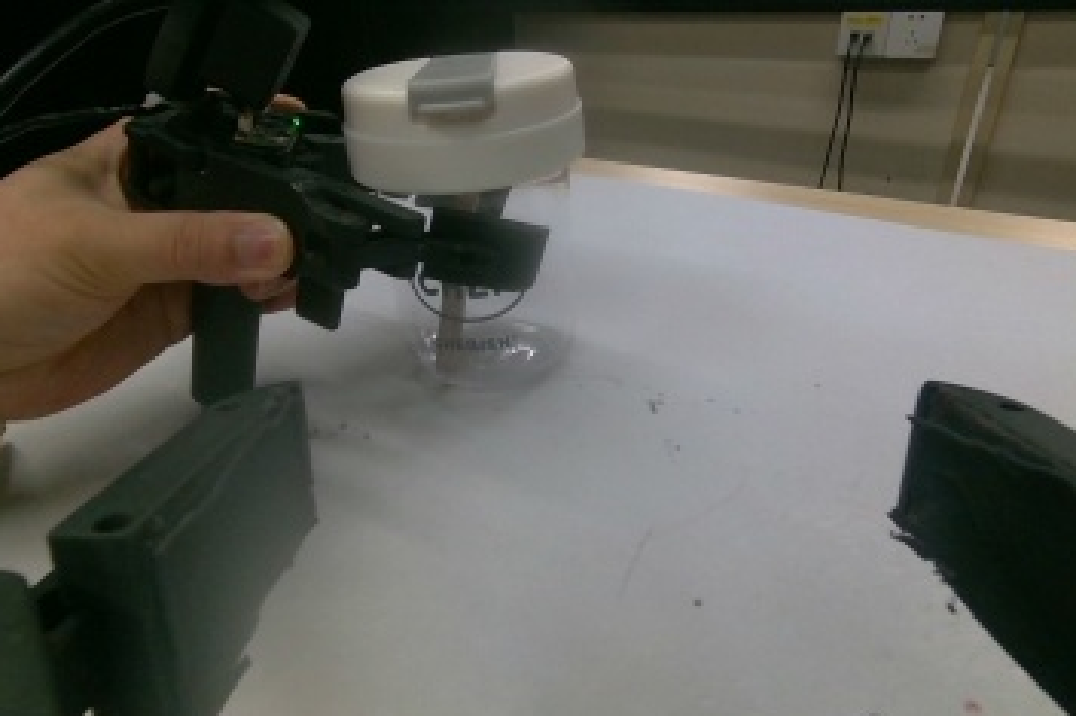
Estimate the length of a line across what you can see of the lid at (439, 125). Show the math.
True size ≈ 7.7 cm
Edge pixels: (345, 135), (579, 112)
Apparent size = √((579 - 345)² + (135 - 112)²) = 235 px
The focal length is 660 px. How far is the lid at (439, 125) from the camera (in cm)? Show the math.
Distance from the camera = focal length × true size / apparent size = 660 × 7.7 / 235 = 21.6 cm
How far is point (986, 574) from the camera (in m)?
0.08
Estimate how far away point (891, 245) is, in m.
0.35
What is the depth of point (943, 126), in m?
1.29
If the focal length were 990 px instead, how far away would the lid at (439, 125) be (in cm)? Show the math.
Distance from the camera = focal length × true size / apparent size = 990 × 7.7 / 235 = 32.4 cm
